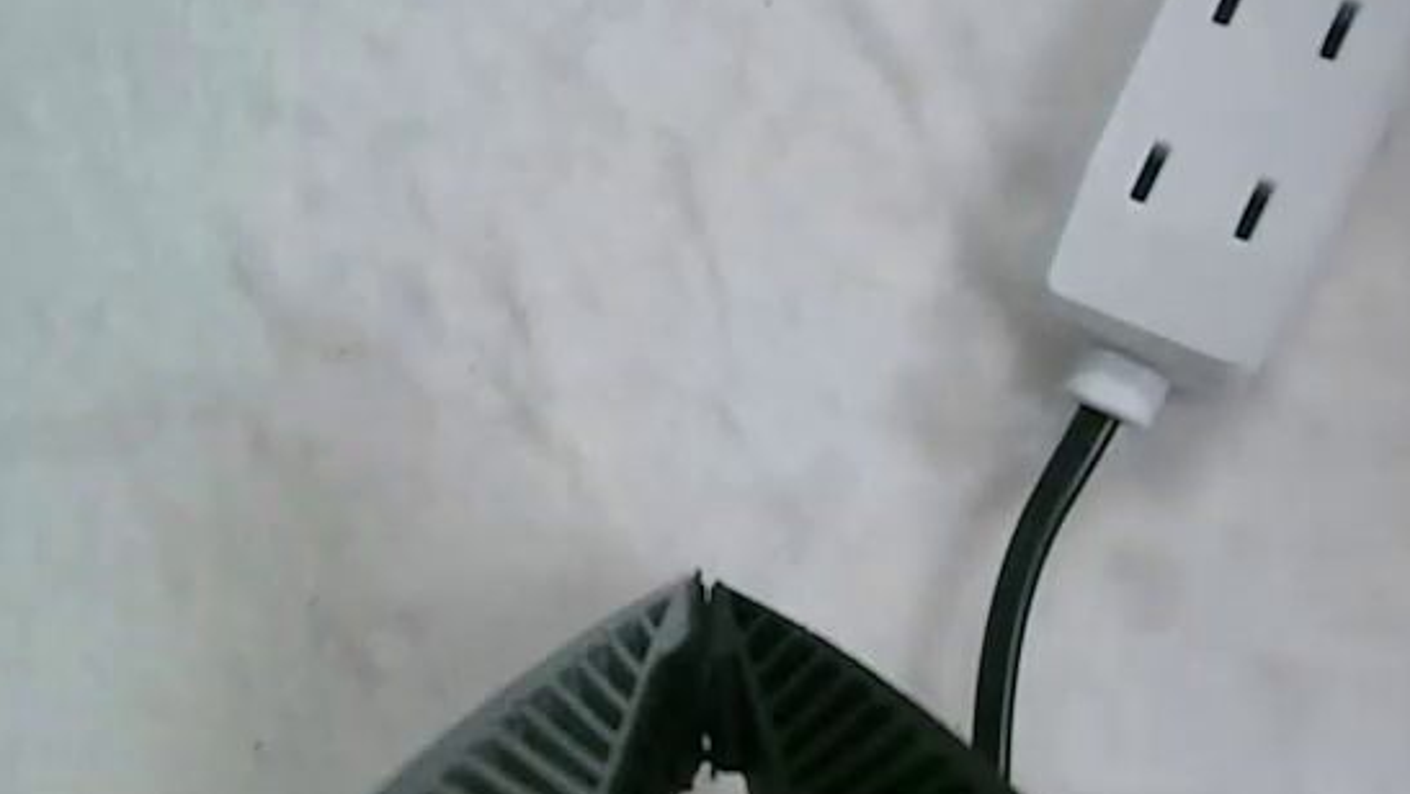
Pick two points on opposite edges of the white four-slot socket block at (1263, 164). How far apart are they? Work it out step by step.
True size ~ 2.5 cm
Edges: (1118, 99), (1345, 202)
Apparent size = sqrt((1345 - 1118)**2 + (202 - 99)**2) = 249 px
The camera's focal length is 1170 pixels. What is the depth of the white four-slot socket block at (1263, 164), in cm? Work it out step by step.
Depth = focal length * true size / apparent size = 1170 * 2.5 / 249 = 11.7 cm
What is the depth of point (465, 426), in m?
0.16
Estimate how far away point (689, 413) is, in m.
0.15
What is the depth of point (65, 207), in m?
0.18
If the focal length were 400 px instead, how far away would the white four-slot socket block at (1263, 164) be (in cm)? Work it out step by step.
Depth = focal length * true size / apparent size = 400 * 2.5 / 249 = 4.0 cm
